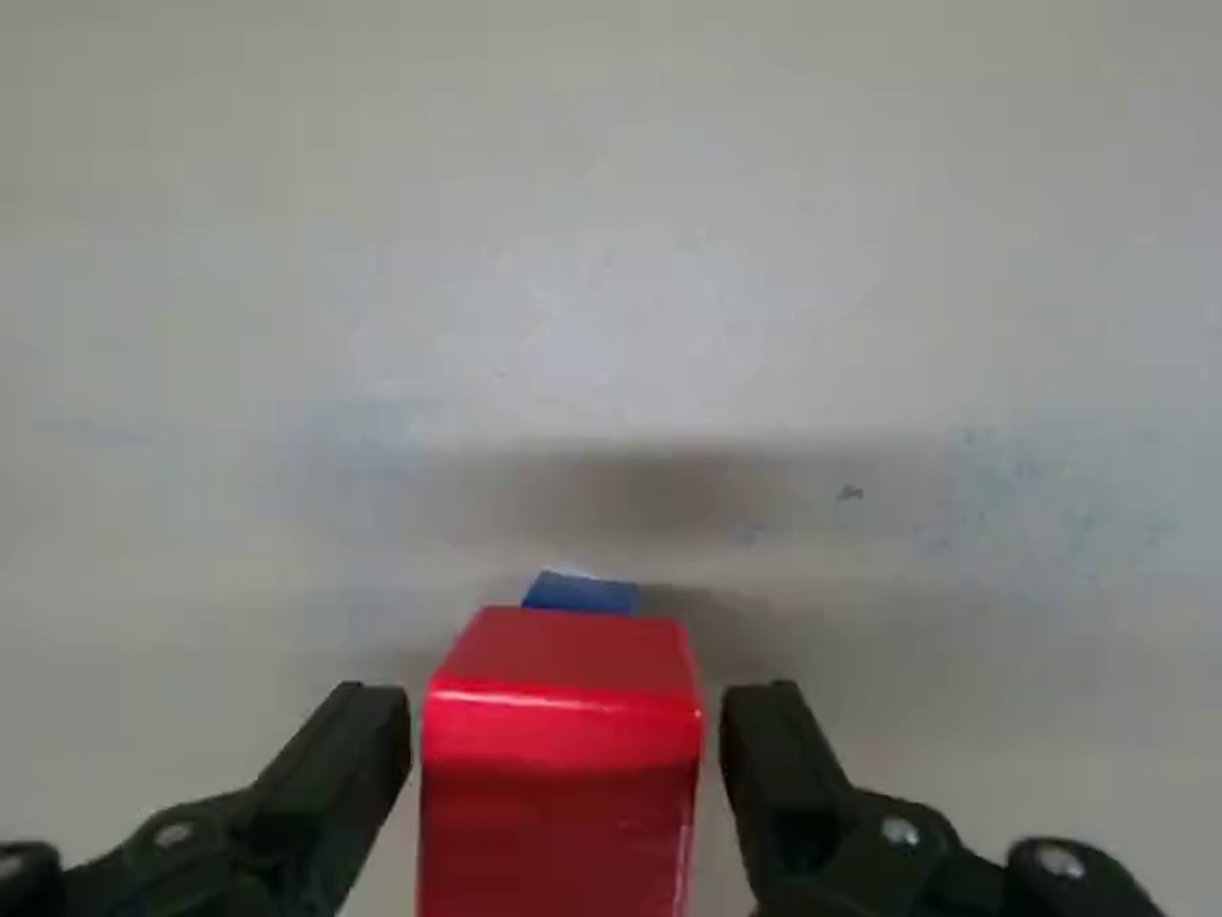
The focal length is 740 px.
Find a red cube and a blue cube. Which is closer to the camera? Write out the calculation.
Red cube: pixel (556, 767), depth ≈ 12.3 cm
Blue cube: pixel (583, 595), depth ≈ 22.0 cm
Depths: 12.3 < 22.0
Closer: red cube
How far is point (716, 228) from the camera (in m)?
0.22
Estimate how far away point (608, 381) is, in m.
0.23
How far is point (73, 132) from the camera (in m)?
0.23
